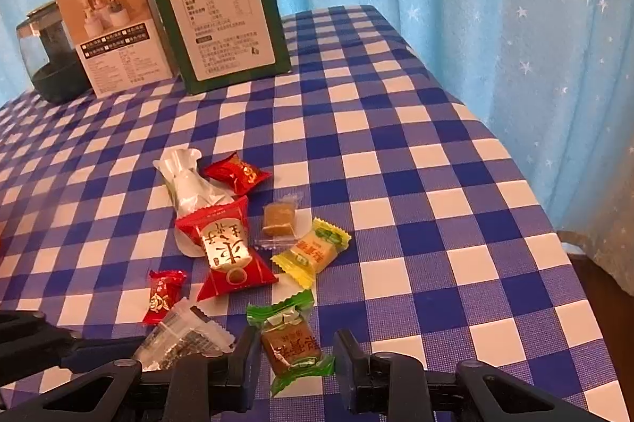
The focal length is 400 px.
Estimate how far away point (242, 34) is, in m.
0.388
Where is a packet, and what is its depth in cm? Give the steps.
Location: (290, 345)
Opposite edges: (278, 302), (302, 377)
Apparent span = √((302 − 278)² + (377 − 302)²) = 79 px
Actual span ≈ 3.0 cm
Distance from the camera = focal length × actual span / apparent span = 400 × 3.0 / 79 = 15.2 cm
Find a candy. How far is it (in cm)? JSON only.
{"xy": [217, 228], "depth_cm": 24.2}
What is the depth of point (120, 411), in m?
0.067
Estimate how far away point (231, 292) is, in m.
0.248
